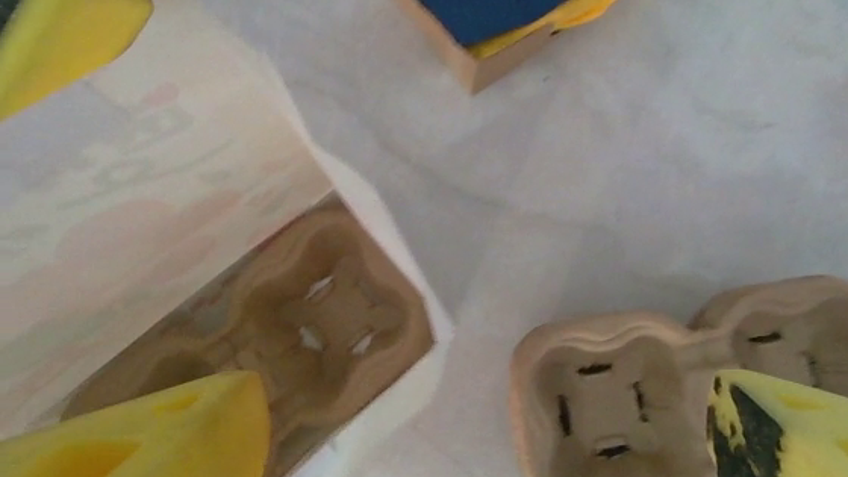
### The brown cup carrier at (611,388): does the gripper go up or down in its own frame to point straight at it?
down

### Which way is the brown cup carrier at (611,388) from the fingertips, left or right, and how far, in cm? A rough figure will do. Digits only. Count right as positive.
8

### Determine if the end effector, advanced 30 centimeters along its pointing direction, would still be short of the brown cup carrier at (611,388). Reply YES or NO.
NO.

